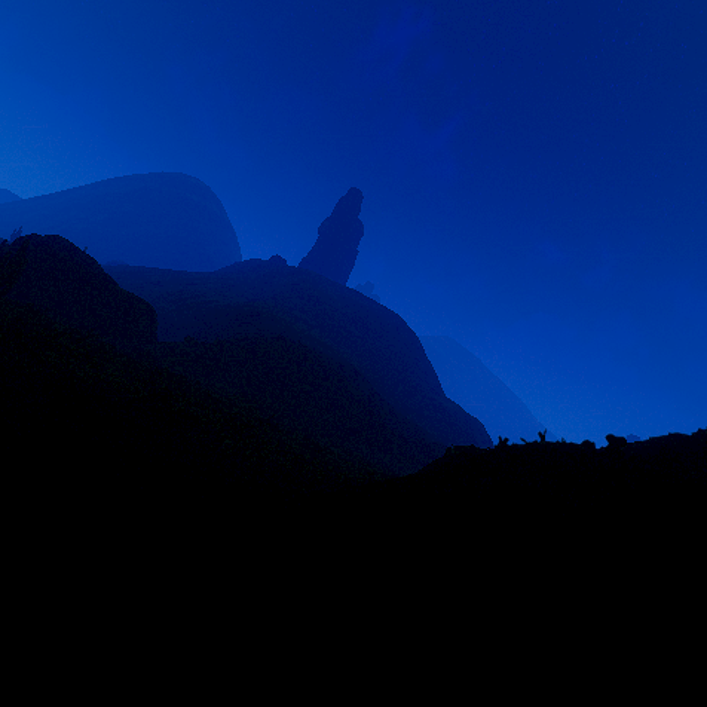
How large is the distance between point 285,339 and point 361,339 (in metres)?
29.1

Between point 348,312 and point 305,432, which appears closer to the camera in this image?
point 305,432

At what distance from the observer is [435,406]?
68.5m

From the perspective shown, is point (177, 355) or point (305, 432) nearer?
point (305, 432)

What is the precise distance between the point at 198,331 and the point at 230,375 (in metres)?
18.7

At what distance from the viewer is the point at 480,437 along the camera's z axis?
70.3 metres

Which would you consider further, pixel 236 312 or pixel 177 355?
pixel 236 312

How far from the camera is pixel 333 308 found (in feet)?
244

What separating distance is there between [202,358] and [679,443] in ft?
91.6

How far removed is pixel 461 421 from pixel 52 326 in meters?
56.5

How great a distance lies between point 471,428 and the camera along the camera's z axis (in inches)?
2701

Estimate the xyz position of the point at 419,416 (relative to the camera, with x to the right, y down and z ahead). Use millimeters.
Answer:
(8630, 8179, 63145)

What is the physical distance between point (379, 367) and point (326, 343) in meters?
10.4

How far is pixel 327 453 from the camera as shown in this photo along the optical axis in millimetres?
21845

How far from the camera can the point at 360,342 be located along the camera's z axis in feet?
228

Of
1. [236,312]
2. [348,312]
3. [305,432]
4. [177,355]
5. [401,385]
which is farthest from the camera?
[348,312]

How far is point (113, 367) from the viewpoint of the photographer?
16357 millimetres

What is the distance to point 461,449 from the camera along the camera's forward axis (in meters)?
14.9

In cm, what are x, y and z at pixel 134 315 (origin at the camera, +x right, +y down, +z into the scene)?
(-1506, -261, 3235)

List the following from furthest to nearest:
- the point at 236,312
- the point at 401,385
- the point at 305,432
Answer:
1. the point at 401,385
2. the point at 236,312
3. the point at 305,432

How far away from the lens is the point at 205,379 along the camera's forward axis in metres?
29.3

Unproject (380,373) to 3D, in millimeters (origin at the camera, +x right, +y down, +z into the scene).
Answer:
(3721, 2667, 64938)

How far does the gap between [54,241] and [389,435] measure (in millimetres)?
29250
